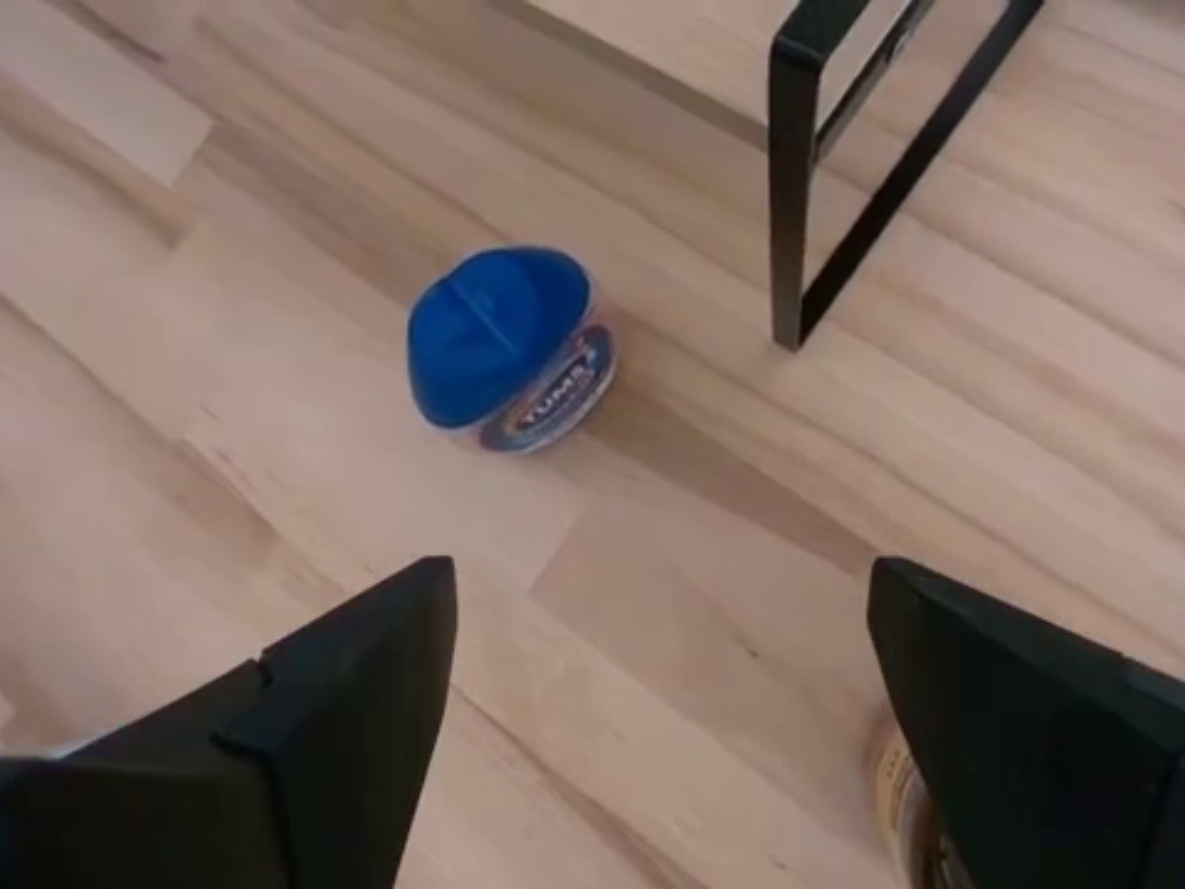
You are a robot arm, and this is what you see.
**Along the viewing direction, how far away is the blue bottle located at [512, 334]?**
24.7 cm

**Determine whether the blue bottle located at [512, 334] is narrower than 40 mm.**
no

